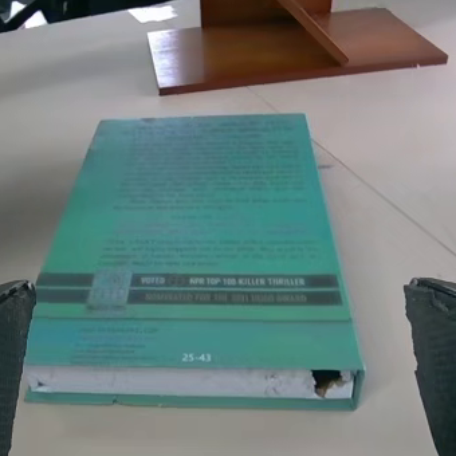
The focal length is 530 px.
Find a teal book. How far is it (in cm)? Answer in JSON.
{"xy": [193, 291], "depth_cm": 25.9}
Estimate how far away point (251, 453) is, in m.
0.221
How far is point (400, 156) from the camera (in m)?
0.384
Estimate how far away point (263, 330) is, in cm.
23.7
